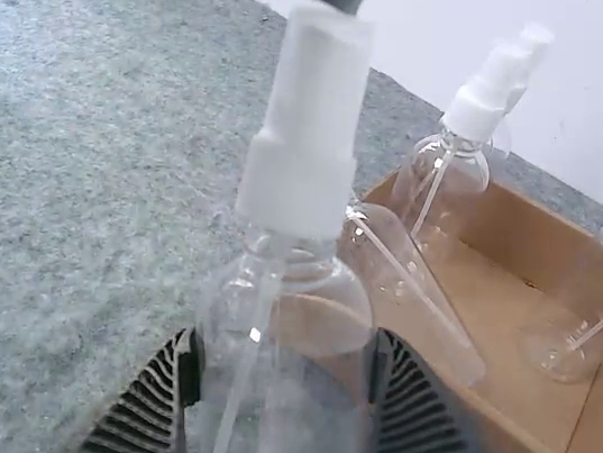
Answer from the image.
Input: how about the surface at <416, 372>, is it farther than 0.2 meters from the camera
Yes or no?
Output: no
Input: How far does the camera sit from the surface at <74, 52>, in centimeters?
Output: 40.1 centimeters
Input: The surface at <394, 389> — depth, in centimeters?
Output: 10.5 centimeters
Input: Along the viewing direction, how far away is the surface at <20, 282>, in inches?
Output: 9.8 inches
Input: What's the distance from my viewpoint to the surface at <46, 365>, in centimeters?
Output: 22.3 centimeters
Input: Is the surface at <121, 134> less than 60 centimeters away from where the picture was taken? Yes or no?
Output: yes
